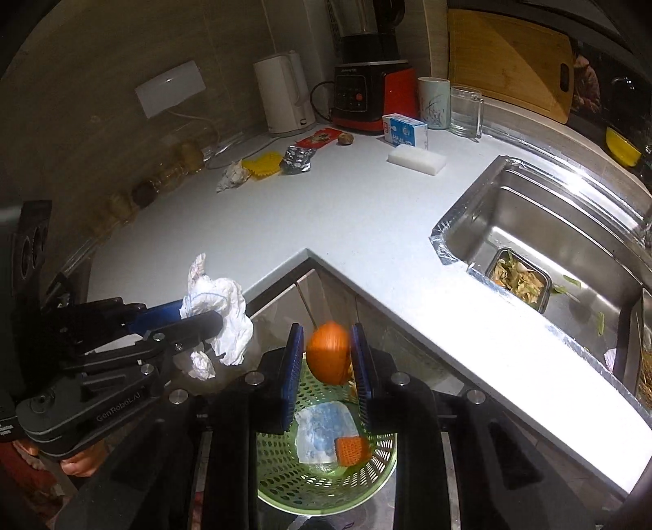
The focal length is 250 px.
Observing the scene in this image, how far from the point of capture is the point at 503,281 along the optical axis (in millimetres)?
464

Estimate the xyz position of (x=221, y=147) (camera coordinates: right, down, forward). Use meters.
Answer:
(-0.329, -0.385, 0.683)

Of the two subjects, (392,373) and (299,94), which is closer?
(392,373)

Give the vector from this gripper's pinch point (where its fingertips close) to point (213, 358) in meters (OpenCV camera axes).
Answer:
(-0.078, 0.025, 0.024)

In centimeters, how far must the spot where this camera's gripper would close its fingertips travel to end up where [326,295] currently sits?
28.6

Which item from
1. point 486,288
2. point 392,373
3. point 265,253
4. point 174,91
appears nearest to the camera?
point 392,373

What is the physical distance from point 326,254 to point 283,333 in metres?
0.172

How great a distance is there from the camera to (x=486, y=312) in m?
0.219

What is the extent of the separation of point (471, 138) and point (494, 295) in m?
0.473

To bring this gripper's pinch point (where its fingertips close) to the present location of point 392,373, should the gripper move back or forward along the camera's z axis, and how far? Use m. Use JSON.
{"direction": "back", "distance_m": 0.049}

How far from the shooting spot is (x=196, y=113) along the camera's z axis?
56.9 centimetres

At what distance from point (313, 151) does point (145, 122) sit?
0.497m

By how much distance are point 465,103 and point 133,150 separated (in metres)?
0.885

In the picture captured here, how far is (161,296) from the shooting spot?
31.5 centimetres

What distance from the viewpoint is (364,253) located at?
0.299 metres

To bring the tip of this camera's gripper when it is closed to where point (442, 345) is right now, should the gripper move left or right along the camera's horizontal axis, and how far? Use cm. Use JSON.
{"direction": "right", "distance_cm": 10.8}

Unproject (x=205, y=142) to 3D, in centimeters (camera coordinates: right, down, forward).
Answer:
(-36.9, -39.0, 64.2)

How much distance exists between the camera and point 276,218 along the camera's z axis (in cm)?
38.0

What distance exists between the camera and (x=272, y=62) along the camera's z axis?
480 millimetres

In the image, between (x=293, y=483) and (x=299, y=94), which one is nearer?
(x=293, y=483)

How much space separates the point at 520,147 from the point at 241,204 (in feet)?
2.214

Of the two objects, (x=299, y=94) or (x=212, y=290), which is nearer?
(x=212, y=290)

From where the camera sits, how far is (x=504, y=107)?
0.420 metres

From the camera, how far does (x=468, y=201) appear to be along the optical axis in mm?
333

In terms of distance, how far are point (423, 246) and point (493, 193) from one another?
291 millimetres

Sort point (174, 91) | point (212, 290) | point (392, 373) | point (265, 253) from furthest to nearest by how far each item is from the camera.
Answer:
point (174, 91), point (265, 253), point (212, 290), point (392, 373)

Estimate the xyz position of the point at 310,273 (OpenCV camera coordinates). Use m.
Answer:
(-0.021, 0.007, 0.369)
